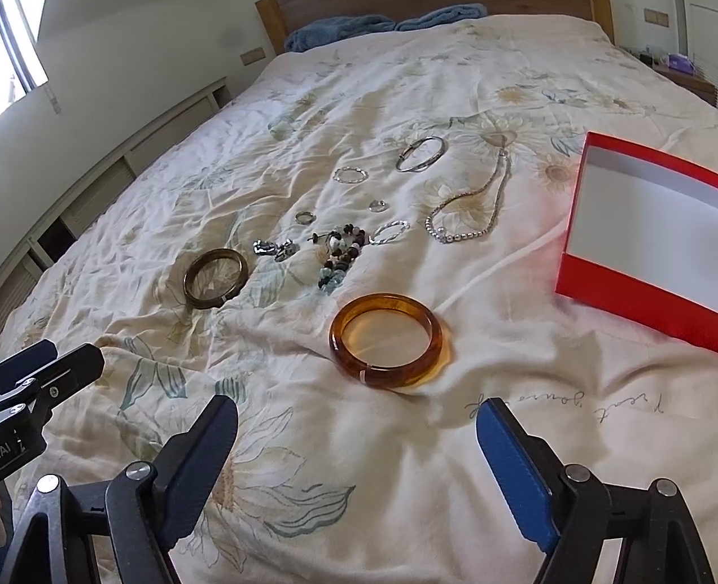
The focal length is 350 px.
> The spot at (x=644, y=343) vs the spot at (x=472, y=105): is the first one farther from the camera?
A) Yes
B) No
B
> Seen from the camera, which is farther off, the spot at (x=99, y=94) or the spot at (x=459, y=107)?
A) the spot at (x=99, y=94)
B) the spot at (x=459, y=107)
A
> Please tell me the depth of the spot at (x=243, y=184) as seen from the camera.
A) 228 millimetres
B) 486 millimetres
B
> Please give distance of the spot at (x=99, y=94) from the spot at (x=243, y=184).
A) 1457 millimetres
B) 1024 millimetres
A
> Estimate depth: the spot at (x=608, y=348).
A) 286 millimetres
B) 177 millimetres
C) 109 millimetres
B
> Quick one: depth of the spot at (x=612, y=352)?
A) 329 millimetres
B) 1164 millimetres
C) 175 millimetres
D) 619 millimetres
C
